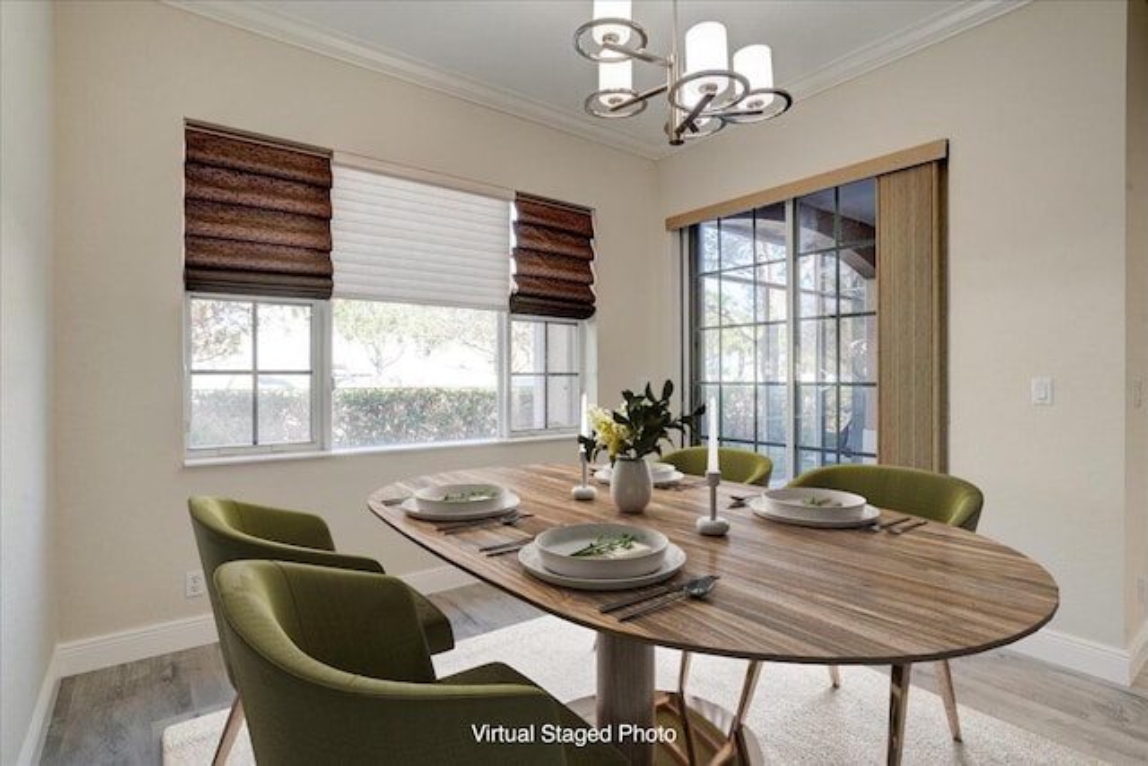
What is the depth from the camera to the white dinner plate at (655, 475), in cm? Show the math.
Edge pixels: (593, 475), (683, 477)
Real size across the view: about 31.0 cm
Apparent size = sqrt((683 - 593)^2 + (477 - 475)^2) = 90 px
Focal length: about 600 px
Distance = focal length * real size / apparent size = 600 * 31.0 / 90 = 206.7 cm
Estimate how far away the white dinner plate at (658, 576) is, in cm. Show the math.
Edge pixels: (517, 559), (687, 560)
Real size across the view: about 30.7 cm
Apparent size = sqrt((687 - 517)^2 + (560 - 559)^2) = 170 px
Distance = focal length * real size / apparent size = 600 * 30.7 / 170 = 108.4 cm
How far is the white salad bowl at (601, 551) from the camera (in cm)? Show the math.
Edge pixels: (533, 543), (669, 543)
Real size across the view: about 26.3 cm
Apparent size = 669 - 533 = 136 px
Distance = focal length * real size / apparent size = 600 * 26.3 / 136 = 116.0 cm
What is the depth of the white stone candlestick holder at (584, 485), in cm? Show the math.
Edge pixels: (585, 449), (575, 500)
Real size across the view: about 15.7 cm
Apparent size = sqrt((585 - 575)^2 + (500 - 449)^2) = 52 px
Distance = focal length * real size / apparent size = 600 * 15.7 / 52 = 181.2 cm
